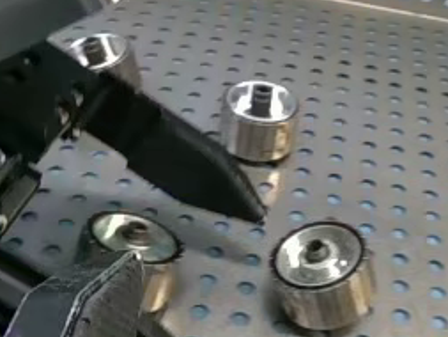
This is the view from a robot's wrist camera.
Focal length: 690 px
Is the metal roller under 60 millimetres across?
A: No
B: Yes
Answer: B
Without touching the camera, which way should the metal roller be moved sideways so that it's centred horizontally in the frame?
A: left
B: right
Answer: A
